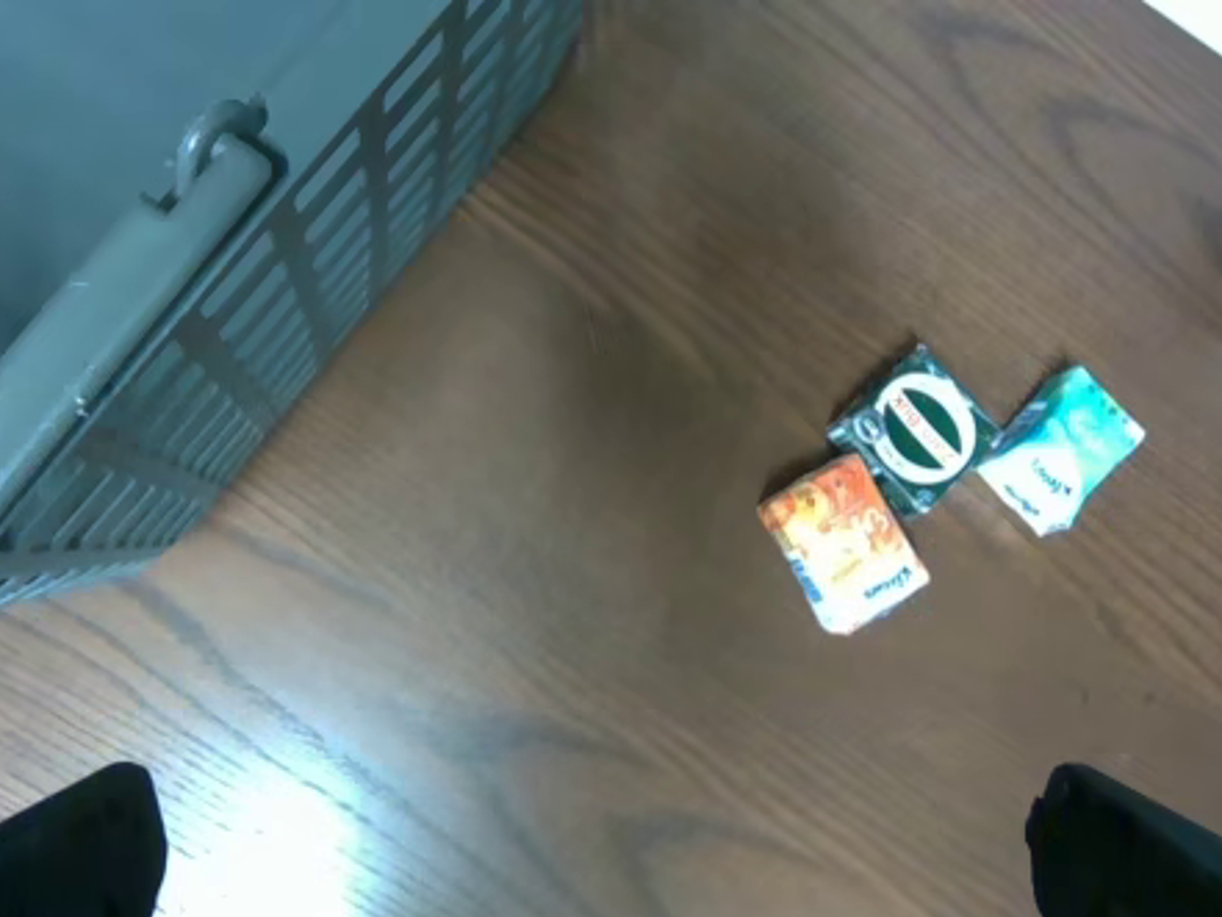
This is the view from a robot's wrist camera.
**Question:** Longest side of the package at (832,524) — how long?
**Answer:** 76 mm.

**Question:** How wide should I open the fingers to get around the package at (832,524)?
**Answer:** 53 mm.

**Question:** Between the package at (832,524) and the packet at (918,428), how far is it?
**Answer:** 72 mm.

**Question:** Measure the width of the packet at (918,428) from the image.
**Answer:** 64 mm.

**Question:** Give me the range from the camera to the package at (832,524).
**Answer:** 428 mm.

